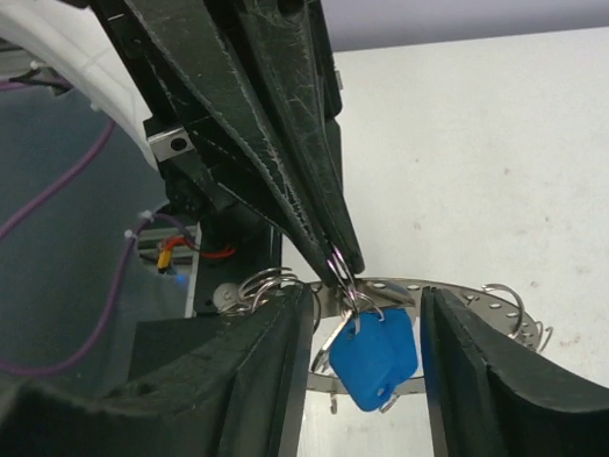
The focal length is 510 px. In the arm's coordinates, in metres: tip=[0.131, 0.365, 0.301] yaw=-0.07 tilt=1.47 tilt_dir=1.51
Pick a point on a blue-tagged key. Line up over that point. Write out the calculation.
Blue-tagged key: pixel (373, 352)
Where the gripper would land: (366, 304)
Offset right in the picture: about 0.003 m
Offset up in the picture: about -0.016 m
Picture right, in the arm's axes = (cos(yaw), sin(yaw)) = (cos(-0.07), sin(-0.07)) = (0.998, -0.070)
Picture up, in the arm's axes = (-sin(yaw), cos(yaw)) = (0.070, 0.998)
Move = offset right * picture right + offset up * picture up = 0.003 * (0.998, -0.070) + (-0.016) * (0.070, 0.998) = (0.002, -0.016) m
Goal = tip + move = (0.131, 0.365) + (0.002, -0.016) = (0.133, 0.349) m
Distance to move = sqrt(0.002^2 + (-0.016)^2) = 0.016 m
Lined up already (within 0.02 m)? 0.016 < 0.02, so yes
